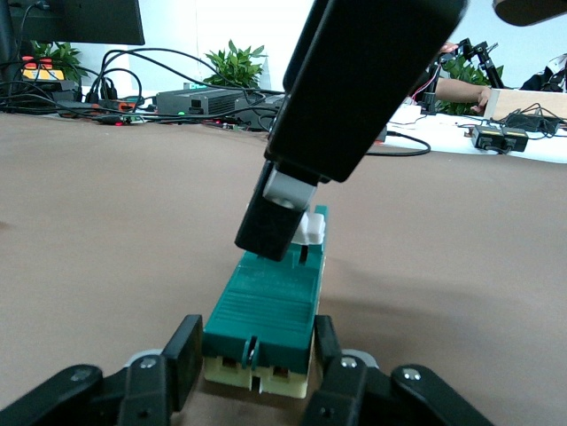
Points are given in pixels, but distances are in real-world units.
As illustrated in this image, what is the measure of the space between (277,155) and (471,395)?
13.5 cm

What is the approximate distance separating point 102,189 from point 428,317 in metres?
0.322

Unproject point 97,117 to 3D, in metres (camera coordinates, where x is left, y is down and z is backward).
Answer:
(0.366, -0.192, -0.660)

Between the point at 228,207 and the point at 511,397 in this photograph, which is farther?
the point at 228,207

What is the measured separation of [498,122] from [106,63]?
41.48 inches

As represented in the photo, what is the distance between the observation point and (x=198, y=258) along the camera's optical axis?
9.51 inches

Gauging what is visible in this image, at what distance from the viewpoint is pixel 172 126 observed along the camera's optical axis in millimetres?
659

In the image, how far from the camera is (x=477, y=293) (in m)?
0.221

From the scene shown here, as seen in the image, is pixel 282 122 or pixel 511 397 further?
pixel 511 397

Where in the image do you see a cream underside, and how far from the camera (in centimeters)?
[258, 373], 13.9 centimeters

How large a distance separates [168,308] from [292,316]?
8.3 cm

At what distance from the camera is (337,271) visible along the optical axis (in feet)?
0.775

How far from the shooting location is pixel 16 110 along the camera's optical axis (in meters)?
0.718

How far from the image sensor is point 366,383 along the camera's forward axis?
0.356 feet

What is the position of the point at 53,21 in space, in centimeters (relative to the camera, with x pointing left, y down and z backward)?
(53.0, -44.4, -77.7)

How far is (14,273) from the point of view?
214mm

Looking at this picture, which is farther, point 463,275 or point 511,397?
point 463,275

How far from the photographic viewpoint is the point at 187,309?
193mm
